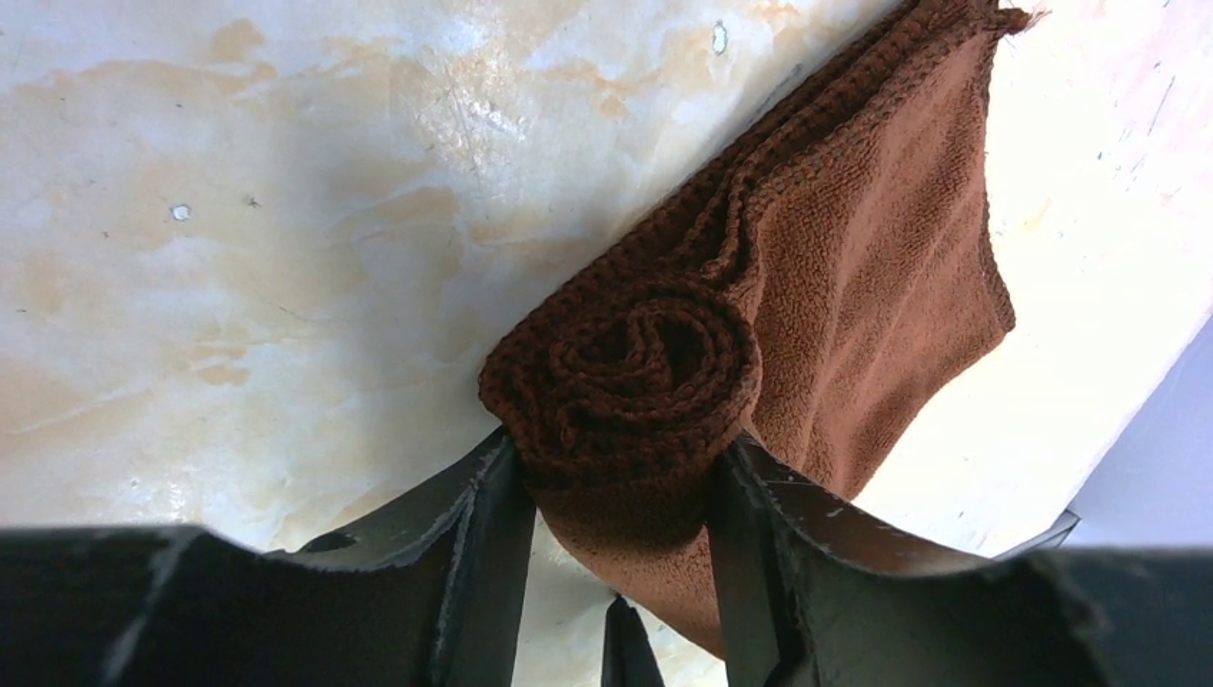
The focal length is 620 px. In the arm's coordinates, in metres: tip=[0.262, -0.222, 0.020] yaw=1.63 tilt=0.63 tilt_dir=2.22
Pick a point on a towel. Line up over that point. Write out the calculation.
Towel: pixel (794, 301)
Going straight down, the gripper lands at: (616, 423)
Offset right in the image ≈ 0.048 m
Offset up in the image ≈ 0.023 m
Image right, in the arm's axes = (cos(yaw), sin(yaw)) = (cos(1.63), sin(1.63)) = (-0.059, 0.998)
Image up, in the arm's axes = (-sin(yaw), cos(yaw)) = (-0.998, -0.059)
Move = offset right × image right + offset up × image up = 0.048 × (-0.059, 0.998) + 0.023 × (-0.998, -0.059) = (-0.026, 0.047) m
Goal = tip + move = (0.262, -0.222) + (-0.026, 0.047) = (0.236, -0.175) m
Distance to move = √((-0.026)² + 0.047²) = 0.054 m
Already lined up (within 0.02 m)? 0.054 ≥ 0.02, so no
